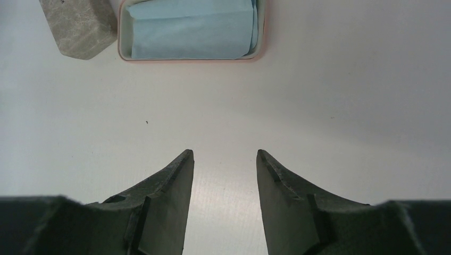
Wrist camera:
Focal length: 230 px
Query: Would the hand remain short of the light blue cloth at pixel column 185, row 29 following a 0.075 metres forward move along its axis?
Result: Yes
Query: How far across, left or right, is the light blue cloth at pixel column 185, row 29 from the jaws (m)?
Result: Left 0.040 metres
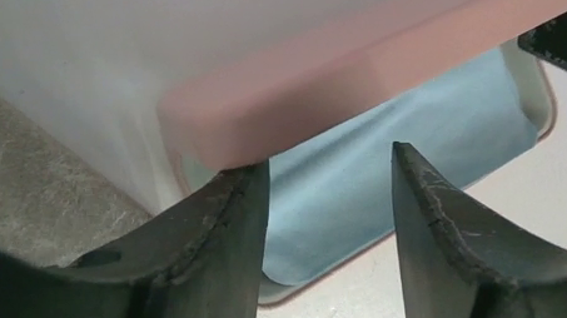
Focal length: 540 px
Query: Would the hand remain short of the light blue cloth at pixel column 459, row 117 following a 0.1 metres forward move along its axis?
Result: No
Query: How far across, left or right, is the pink case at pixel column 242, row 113 from the jaws (m)?
Result: Left 0.019 metres
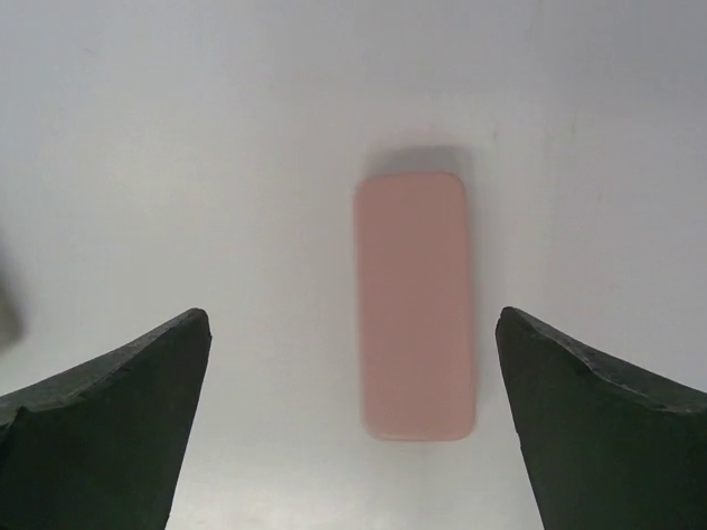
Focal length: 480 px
Query: Would the hand remain short of the pink case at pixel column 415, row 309 following a 0.14 metres forward move along its axis?
Result: No
Query: How far across, left or right, is the pink case from the jaws (m)?
Result: Right 0.036 metres
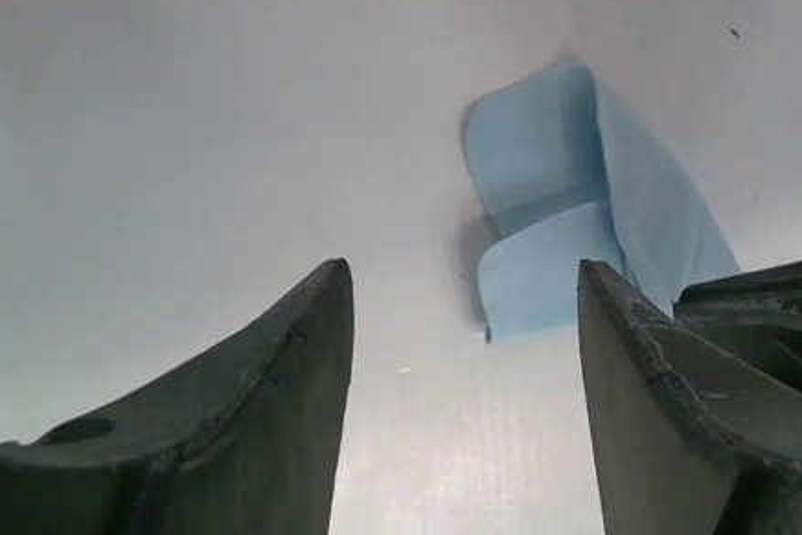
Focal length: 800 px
Query: Would the hand remain short of the light blue cloth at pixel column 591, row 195 following a 0.04 metres forward move along its axis?
Result: Yes
Query: How far across, left or right, is the light blue cloth from the jaws (m)?
Result: Right 0.038 metres
